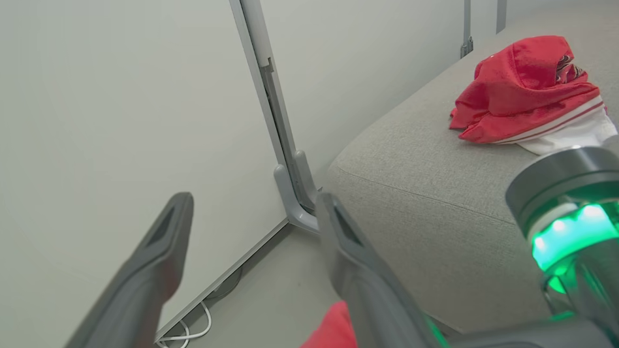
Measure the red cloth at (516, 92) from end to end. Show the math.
Physical size: about 12.1 cm
Edge pixels: (497, 53), (538, 136)
Size in the image = sqrt((538 - 497)^2 + (136 - 53)^2) = 93 px
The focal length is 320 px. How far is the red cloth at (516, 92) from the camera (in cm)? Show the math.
Depth = focal length * physical size / size in the image = 320 * 12.1 / 93 = 41.6 cm
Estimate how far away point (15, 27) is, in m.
0.44
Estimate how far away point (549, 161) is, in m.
0.12
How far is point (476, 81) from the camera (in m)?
0.44
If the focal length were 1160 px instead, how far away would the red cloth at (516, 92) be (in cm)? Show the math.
Depth = focal length * physical size / size in the image = 1160 * 12.1 / 93 = 150.9 cm
